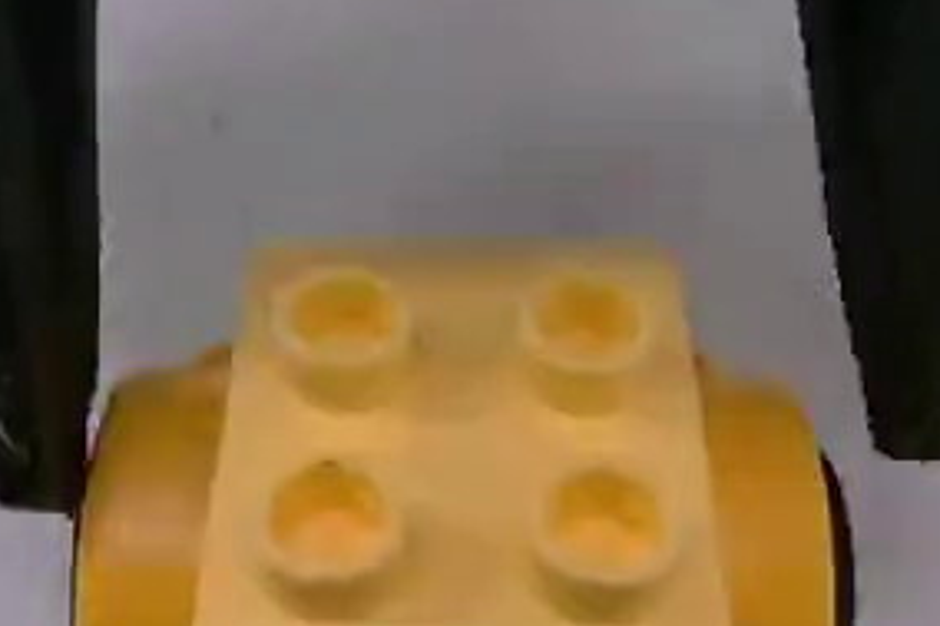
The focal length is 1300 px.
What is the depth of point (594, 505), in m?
0.085
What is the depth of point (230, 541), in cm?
8.3
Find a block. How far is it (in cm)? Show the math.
Position in the image: (461, 607)
Opposite edges: (206, 529), (716, 529)
Size in the image = 716 - 206 = 510 px
True size ≈ 3.3 cm
Depth = focal length × true size / size in the image = 1300 × 3.3 / 510 = 8.4 cm
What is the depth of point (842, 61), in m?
0.113
